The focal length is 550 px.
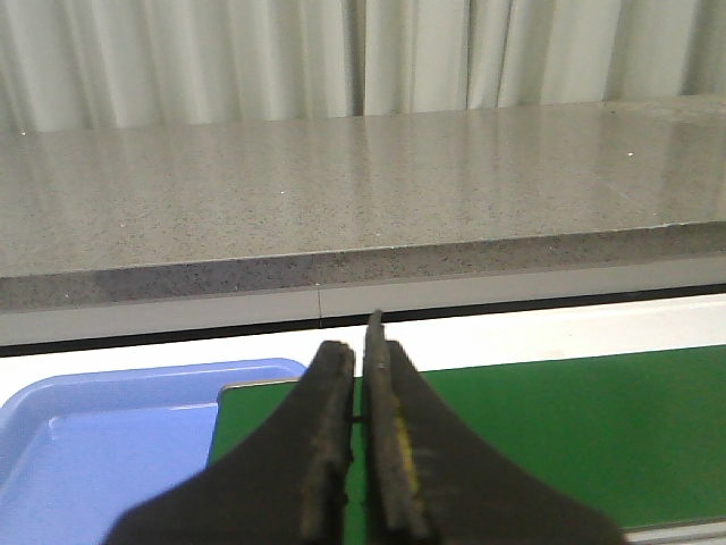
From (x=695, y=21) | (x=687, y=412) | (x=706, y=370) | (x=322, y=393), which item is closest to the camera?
(x=322, y=393)

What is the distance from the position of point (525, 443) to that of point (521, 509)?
330 millimetres

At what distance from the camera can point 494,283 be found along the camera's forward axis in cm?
61.1

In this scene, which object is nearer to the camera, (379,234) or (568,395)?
(568,395)

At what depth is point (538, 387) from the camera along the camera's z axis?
41.2cm

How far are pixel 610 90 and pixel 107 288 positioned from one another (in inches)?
40.93

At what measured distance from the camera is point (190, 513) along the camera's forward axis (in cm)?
6.2

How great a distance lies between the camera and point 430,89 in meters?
1.109

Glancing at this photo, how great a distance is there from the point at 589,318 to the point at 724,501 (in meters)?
0.308

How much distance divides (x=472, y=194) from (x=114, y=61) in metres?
0.774

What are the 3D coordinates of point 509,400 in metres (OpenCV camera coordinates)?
(0.105, 0.110, 0.402)

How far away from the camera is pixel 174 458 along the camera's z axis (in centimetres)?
45.4

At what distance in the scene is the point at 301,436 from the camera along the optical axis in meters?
0.078

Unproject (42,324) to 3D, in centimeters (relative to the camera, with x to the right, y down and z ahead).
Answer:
(-33.7, 8.1, 58.8)

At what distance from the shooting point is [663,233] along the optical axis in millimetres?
599

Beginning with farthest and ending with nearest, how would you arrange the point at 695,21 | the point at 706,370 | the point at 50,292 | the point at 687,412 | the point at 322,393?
the point at 695,21 > the point at 50,292 > the point at 706,370 > the point at 687,412 > the point at 322,393

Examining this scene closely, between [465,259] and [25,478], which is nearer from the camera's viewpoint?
[25,478]

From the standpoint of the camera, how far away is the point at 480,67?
1096mm

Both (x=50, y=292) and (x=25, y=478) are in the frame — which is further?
(x=50, y=292)

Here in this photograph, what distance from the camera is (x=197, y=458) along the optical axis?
0.453 m

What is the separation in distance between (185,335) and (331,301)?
0.164m

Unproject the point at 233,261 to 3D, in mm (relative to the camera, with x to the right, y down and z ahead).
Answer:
(-135, 15, 575)

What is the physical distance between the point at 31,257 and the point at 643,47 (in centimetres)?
115.3
